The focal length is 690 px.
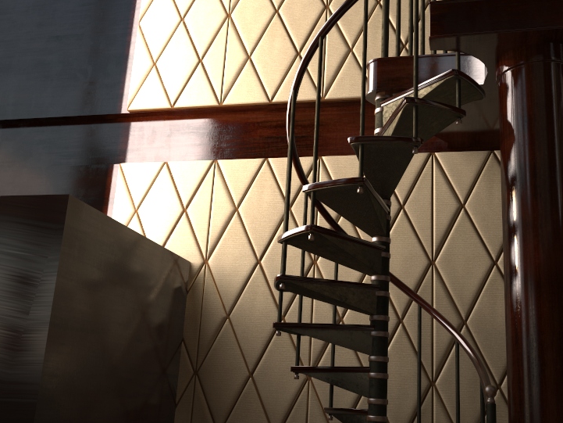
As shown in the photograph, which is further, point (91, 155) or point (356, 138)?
point (91, 155)

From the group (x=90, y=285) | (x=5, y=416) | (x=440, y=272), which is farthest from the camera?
(x=440, y=272)

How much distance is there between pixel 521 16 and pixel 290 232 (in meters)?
1.21

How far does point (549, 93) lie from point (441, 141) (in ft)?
3.80

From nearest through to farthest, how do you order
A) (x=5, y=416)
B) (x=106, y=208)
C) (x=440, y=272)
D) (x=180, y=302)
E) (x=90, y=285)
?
(x=5, y=416) < (x=90, y=285) < (x=440, y=272) < (x=180, y=302) < (x=106, y=208)

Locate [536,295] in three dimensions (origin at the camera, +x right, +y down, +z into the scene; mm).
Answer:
(885, 292, 2386)

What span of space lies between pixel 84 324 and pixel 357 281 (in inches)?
54.9

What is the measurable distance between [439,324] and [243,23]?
82.3 inches

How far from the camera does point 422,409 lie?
3268 mm

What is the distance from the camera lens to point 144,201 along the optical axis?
397 centimetres

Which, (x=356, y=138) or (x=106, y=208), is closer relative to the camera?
(x=356, y=138)

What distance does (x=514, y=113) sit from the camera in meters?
2.62

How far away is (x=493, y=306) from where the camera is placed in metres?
3.31

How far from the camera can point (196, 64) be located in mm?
4144

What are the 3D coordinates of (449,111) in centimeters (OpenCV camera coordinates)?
(67, -40, 273)

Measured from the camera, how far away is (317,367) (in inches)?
118

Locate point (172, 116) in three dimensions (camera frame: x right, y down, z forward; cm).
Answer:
(-66, -58, 420)

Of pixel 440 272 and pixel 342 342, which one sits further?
pixel 440 272

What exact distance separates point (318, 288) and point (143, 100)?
1.92 m

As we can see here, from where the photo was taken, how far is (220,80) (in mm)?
4069

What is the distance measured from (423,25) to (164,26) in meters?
1.65

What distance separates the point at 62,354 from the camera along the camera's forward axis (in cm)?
260

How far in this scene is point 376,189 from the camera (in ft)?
9.68
